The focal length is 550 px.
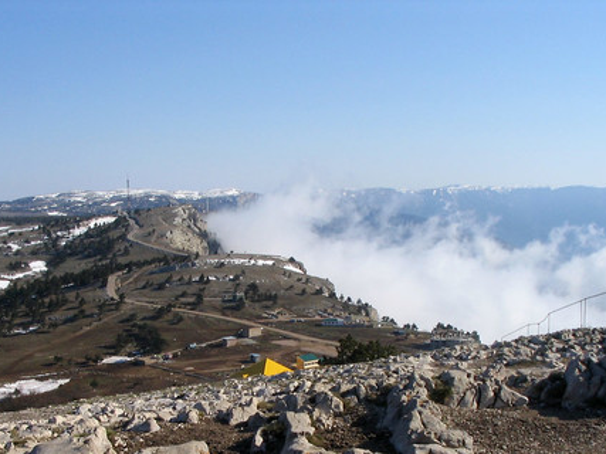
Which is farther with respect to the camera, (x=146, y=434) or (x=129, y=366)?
(x=129, y=366)

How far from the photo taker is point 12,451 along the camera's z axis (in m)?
10.6

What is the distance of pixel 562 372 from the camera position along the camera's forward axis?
584 inches

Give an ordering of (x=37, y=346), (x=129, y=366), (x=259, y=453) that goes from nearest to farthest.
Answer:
(x=259, y=453)
(x=129, y=366)
(x=37, y=346)

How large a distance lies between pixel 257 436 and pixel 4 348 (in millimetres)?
69954

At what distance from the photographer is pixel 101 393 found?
42.2 meters

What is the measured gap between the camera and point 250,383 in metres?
23.3

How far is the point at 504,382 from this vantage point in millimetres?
15541

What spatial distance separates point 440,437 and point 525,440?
2124mm

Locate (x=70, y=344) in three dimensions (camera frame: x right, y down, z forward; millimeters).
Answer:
(-29711, 14950, 69478)

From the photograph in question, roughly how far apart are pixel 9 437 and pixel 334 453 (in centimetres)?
724

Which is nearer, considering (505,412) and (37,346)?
(505,412)

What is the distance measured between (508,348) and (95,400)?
18750 millimetres

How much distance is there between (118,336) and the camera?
6874 cm

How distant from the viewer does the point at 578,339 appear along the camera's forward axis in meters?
23.3

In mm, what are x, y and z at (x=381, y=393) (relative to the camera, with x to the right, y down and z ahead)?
(2007, 4316, 14412)

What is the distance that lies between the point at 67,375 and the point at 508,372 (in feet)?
159

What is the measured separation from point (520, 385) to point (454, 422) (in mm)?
4081

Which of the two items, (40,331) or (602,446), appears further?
(40,331)

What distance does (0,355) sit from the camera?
2596 inches

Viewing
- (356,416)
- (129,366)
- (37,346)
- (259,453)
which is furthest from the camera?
(37,346)

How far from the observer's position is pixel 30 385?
50330mm

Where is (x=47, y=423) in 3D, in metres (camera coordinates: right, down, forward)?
(-6.55, 5.04, 13.93)
